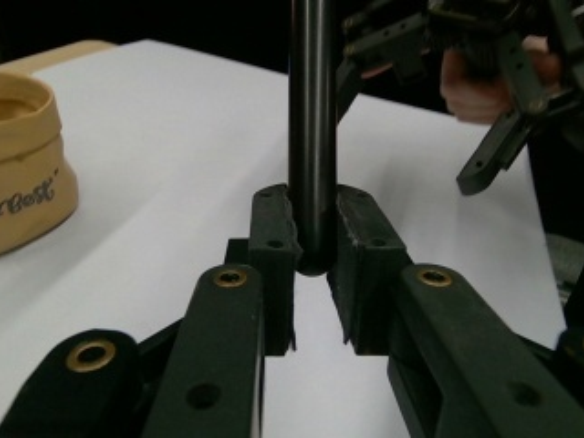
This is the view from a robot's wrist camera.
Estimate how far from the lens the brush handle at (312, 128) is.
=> 8.9 cm
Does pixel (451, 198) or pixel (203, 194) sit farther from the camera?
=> Pixel (451, 198)
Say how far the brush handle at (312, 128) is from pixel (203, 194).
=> 21.6 cm
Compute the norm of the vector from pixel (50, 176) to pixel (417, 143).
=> 33.3 cm
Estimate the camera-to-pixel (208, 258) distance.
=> 24.4 cm
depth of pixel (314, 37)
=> 8.9 cm
